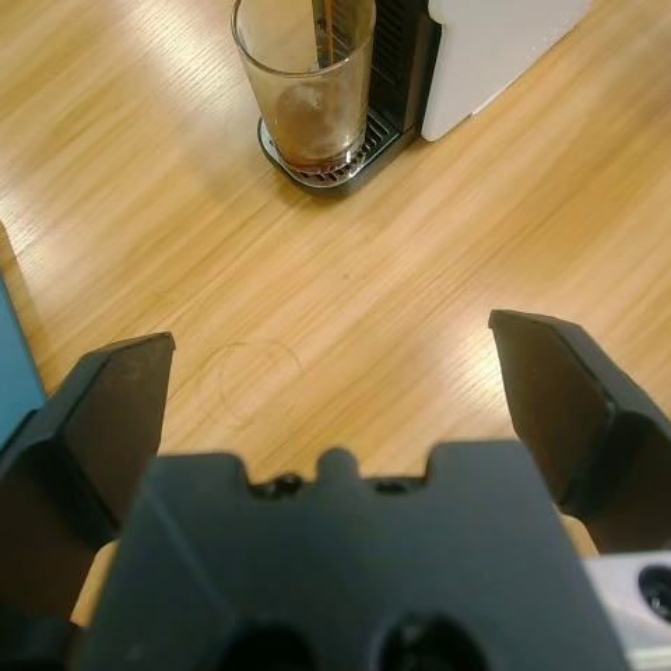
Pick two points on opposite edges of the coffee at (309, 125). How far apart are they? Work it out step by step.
True span ≈ 5.3 cm
Edges: (276, 125), (362, 125)
Apparent span = 362 - 276 = 86 px
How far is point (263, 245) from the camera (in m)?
0.294
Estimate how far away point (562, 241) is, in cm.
28.4
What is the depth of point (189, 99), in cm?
31.6
